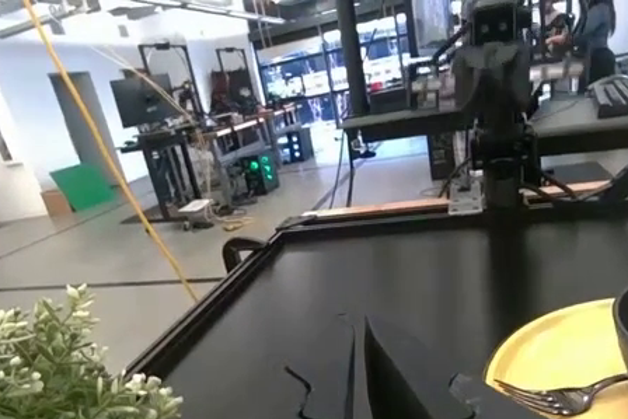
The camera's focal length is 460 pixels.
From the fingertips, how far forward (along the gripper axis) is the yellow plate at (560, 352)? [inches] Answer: Approx. 8.1 inches
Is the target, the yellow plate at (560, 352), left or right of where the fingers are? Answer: Right
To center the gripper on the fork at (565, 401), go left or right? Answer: Right
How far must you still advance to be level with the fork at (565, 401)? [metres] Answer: Approx. 0.158 metres
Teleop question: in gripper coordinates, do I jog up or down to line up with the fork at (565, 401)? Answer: Down
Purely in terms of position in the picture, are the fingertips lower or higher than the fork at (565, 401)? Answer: Higher
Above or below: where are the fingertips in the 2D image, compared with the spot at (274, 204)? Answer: Below
